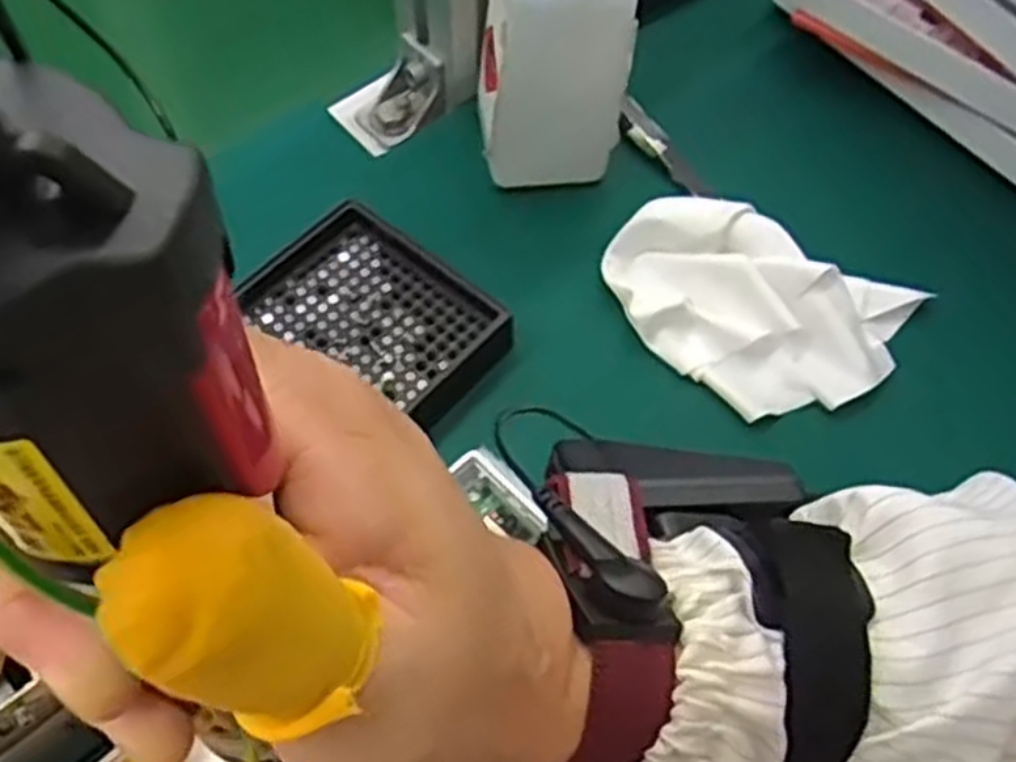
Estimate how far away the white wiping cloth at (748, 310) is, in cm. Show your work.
Opposite edges: (610, 241), (888, 377)
Actual span ≈ 12.6 cm
Span in pixels = √((888 - 610)² + (377 - 241)²) = 309 px
Focal length ≈ 980 px
Distance from the camera = focal length × actual span / span in pixels = 980 × 12.6 / 309 = 40.0 cm
